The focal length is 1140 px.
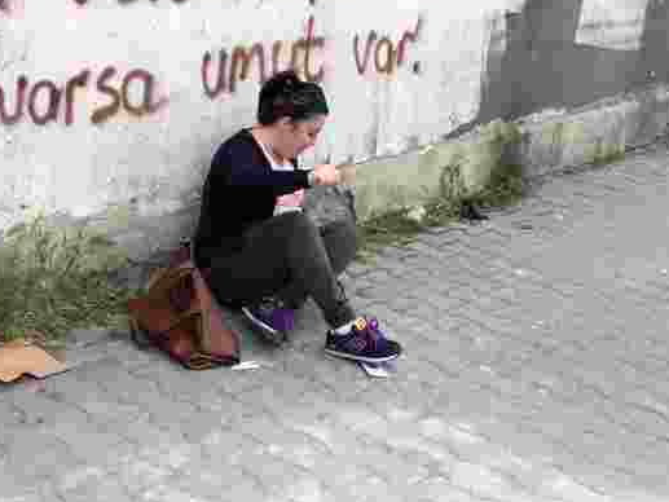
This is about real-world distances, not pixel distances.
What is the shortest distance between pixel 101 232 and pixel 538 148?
370 cm

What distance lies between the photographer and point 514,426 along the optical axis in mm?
4187

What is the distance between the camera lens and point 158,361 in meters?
4.25

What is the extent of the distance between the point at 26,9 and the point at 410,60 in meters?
2.60

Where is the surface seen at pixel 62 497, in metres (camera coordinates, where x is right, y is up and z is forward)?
(-0.80, -0.72, 3.31)

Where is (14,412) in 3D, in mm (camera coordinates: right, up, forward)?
(-1061, -538, 3728)

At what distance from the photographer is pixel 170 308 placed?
171 inches

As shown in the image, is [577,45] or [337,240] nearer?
[337,240]

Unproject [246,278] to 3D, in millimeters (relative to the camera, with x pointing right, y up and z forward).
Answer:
(-347, -109, 4475)

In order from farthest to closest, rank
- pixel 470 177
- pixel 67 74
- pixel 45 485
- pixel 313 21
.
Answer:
pixel 470 177 → pixel 313 21 → pixel 67 74 → pixel 45 485

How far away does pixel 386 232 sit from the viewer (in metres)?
5.99

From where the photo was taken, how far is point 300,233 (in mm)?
4312

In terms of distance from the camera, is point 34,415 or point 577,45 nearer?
point 34,415

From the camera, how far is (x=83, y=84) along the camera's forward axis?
13.9ft

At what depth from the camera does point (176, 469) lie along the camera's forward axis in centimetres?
356

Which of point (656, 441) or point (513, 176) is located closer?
point (656, 441)

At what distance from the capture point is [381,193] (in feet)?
20.0

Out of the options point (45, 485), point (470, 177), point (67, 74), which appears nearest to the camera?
point (45, 485)

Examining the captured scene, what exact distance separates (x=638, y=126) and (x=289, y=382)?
17.3 feet

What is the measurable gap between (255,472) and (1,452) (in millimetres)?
796

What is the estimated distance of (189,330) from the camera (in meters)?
4.31

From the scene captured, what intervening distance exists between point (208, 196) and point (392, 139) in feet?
6.01

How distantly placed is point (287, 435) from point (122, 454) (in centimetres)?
59
